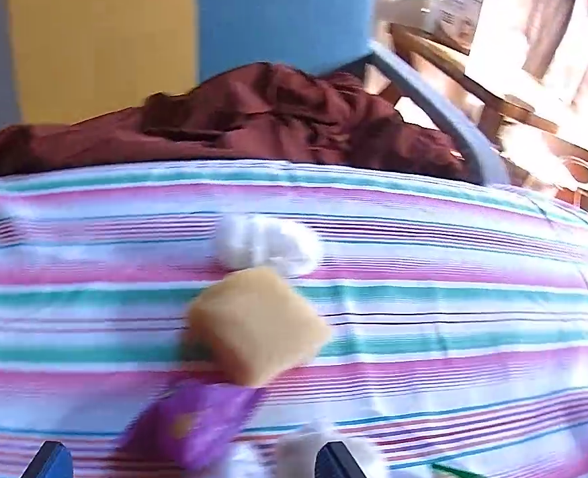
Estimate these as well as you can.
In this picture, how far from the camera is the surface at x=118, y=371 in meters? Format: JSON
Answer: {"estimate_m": 0.214}
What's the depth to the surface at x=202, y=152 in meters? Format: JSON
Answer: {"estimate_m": 0.396}
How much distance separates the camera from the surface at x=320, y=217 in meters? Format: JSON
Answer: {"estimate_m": 0.352}
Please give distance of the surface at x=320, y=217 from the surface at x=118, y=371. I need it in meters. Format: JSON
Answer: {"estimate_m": 0.208}
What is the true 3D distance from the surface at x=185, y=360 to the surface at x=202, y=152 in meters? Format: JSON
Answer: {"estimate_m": 0.230}
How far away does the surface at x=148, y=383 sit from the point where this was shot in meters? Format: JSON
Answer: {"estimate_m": 0.213}
